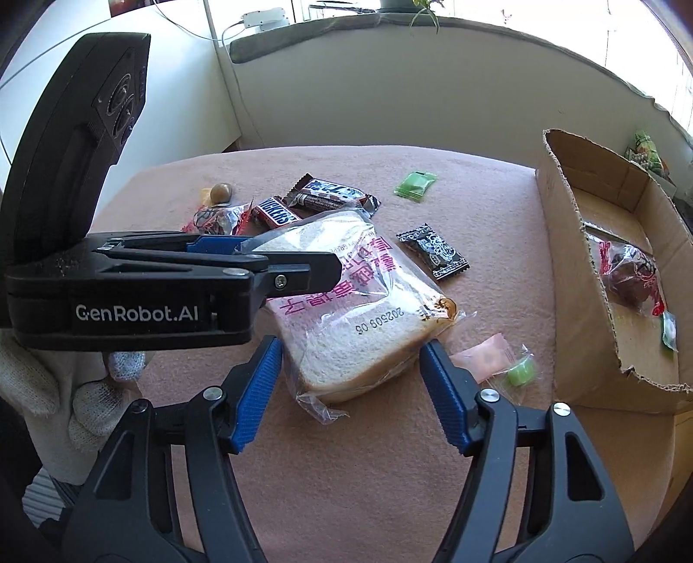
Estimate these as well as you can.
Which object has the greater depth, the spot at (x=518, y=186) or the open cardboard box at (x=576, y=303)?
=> the spot at (x=518, y=186)
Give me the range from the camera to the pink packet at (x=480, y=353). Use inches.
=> 5.1 in
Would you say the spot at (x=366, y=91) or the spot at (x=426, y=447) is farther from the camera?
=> the spot at (x=366, y=91)
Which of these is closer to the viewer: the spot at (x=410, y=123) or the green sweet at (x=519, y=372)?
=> the green sweet at (x=519, y=372)
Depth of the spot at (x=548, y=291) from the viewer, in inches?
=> 5.9 in
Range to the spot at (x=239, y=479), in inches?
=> 4.0 in
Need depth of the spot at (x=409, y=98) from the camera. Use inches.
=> 20.9 in
